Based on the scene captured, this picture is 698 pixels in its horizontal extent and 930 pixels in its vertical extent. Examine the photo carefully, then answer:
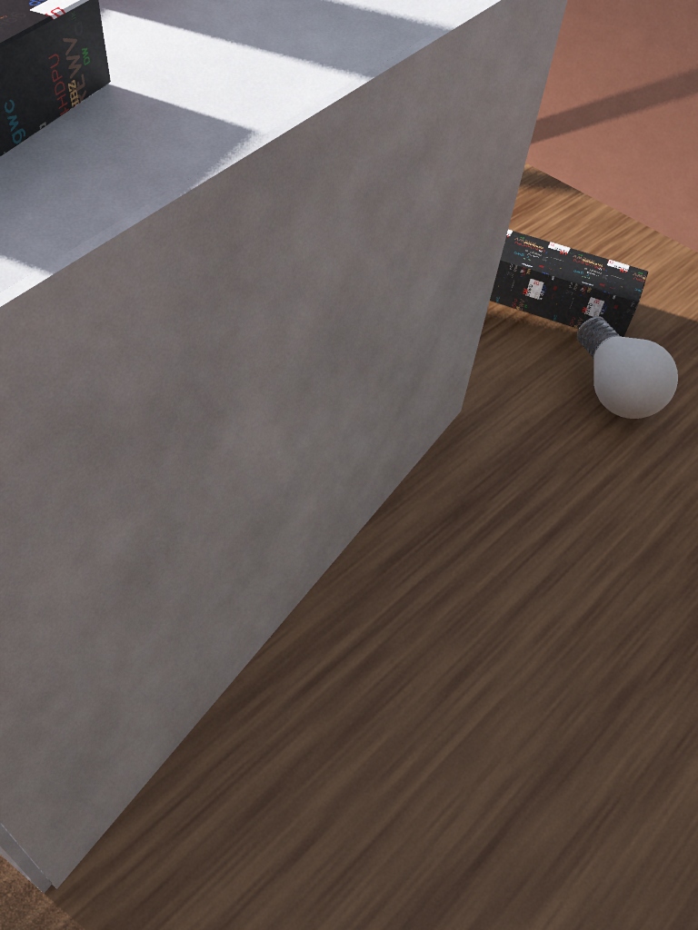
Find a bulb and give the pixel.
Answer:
(628, 371)

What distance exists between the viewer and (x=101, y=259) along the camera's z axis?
0.660 feet

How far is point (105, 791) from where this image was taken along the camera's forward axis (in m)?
0.370

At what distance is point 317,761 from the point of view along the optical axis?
1.393ft

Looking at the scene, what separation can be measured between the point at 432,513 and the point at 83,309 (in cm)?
36.2

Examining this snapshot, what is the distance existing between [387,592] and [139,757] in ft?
0.581

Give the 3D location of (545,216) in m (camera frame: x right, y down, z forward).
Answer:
(0.193, -0.243, 0.784)

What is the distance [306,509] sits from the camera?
0.418 meters

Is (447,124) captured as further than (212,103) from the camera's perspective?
Yes

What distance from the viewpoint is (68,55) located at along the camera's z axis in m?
0.231

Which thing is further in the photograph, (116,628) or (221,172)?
(116,628)

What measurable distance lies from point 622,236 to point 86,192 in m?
0.666

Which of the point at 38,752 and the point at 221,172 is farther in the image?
the point at 38,752

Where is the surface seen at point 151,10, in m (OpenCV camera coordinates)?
(-0.072, -0.166, 0.292)

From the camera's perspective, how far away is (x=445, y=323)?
46.7 cm

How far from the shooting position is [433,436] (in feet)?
1.868

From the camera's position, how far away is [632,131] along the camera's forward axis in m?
2.314

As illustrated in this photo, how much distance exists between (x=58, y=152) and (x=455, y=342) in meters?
0.316
